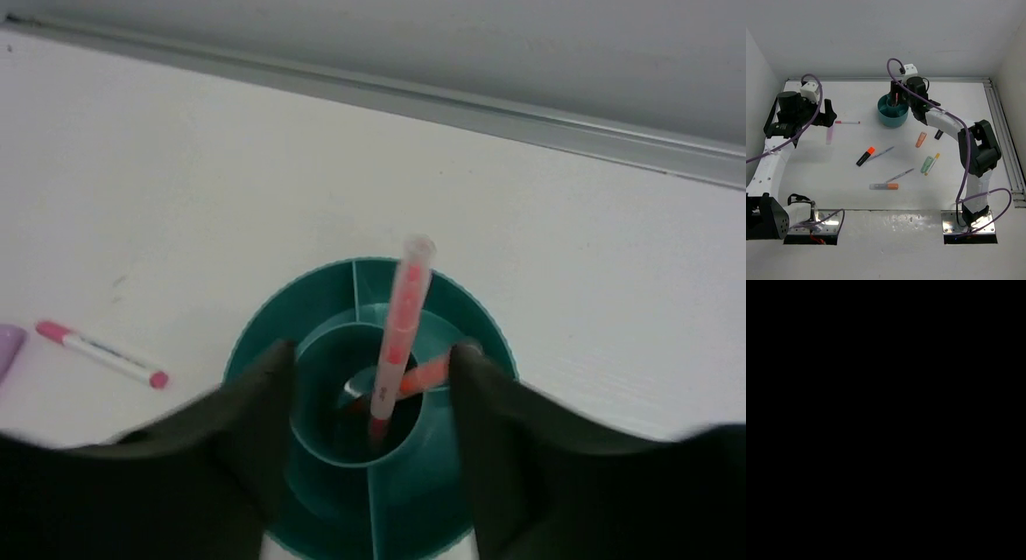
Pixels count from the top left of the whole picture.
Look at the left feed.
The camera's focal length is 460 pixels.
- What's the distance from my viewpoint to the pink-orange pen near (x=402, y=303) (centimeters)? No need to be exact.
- 17 cm
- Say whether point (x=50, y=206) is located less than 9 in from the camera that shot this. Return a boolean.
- False
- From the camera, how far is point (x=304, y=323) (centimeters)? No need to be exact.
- 26 cm
